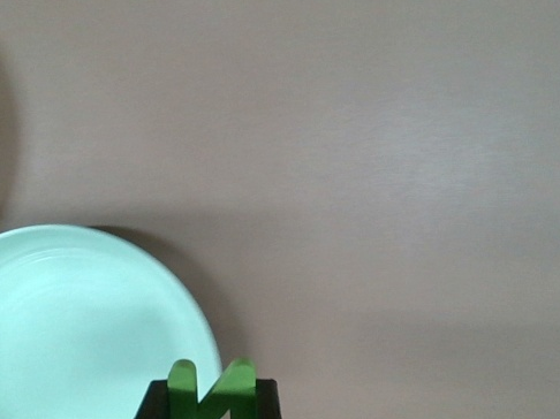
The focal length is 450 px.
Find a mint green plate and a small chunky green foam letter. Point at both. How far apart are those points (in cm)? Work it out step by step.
Mint green plate: at (40, 338), depth ≈ 29.3 cm
Small chunky green foam letter: at (231, 394), depth ≈ 14.7 cm
Gap in the image plane ≈ 13.0 cm
Depth gap = 29.3 − 14.7 = 14.6 cm
Straight-line distance = √(gap in the image plane² + depth gap²) = √(13.0² + 14.6²) = 19.5 cm
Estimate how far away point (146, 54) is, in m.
0.28
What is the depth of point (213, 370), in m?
0.27
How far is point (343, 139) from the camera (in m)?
0.27
